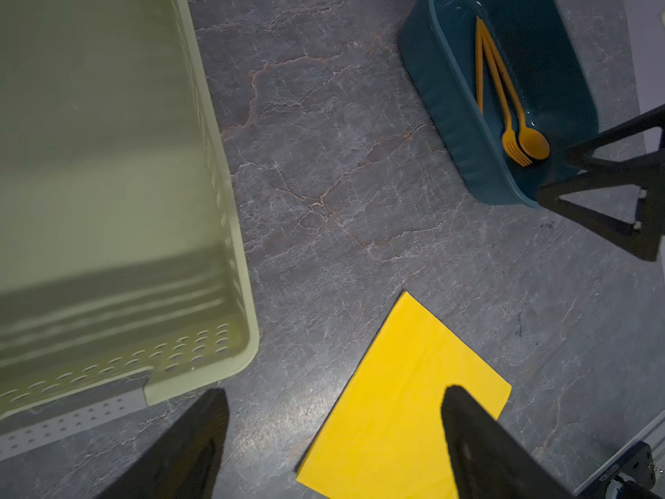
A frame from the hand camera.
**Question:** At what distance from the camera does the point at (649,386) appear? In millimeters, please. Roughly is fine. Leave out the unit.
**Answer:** 474

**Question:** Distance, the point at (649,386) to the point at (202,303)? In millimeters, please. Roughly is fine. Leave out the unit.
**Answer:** 701

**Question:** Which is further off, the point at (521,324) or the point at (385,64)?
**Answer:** point at (521,324)

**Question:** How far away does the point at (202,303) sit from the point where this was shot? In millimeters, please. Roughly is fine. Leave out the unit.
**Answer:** 237

